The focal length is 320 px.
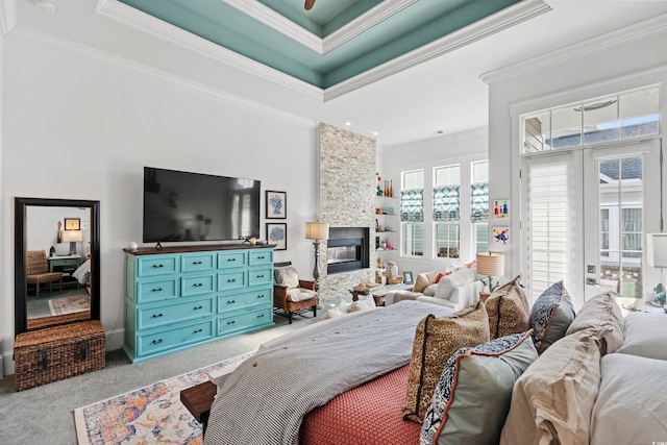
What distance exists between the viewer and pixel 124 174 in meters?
3.58

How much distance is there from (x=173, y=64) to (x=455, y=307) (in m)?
4.07

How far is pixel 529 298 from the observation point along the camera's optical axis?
11.7 ft

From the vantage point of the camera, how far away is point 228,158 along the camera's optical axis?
451 cm

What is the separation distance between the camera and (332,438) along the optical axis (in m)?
1.20

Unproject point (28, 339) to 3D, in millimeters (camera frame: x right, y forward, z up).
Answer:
(-2626, 2770, -1006)

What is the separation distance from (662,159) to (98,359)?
17.6 feet

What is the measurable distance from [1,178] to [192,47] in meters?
2.06

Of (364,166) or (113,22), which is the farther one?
(364,166)

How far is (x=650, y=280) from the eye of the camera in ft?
9.30

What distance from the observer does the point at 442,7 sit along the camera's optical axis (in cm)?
312

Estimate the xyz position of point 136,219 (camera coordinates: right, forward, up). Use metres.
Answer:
(-2.24, 3.65, 0.04)

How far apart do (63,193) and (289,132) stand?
312cm

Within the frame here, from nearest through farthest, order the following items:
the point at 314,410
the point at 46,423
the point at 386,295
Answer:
the point at 314,410, the point at 46,423, the point at 386,295

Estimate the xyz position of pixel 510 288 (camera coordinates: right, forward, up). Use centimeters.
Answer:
(107, 194, -40)

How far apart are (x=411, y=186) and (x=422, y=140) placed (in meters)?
1.05

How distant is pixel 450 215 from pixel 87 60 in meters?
6.11

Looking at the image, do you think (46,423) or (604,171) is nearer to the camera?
(46,423)

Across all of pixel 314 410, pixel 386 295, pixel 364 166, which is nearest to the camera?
pixel 314 410

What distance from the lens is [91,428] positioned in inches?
84.5

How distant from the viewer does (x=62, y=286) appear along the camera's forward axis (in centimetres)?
318

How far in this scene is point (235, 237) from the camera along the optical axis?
4297mm
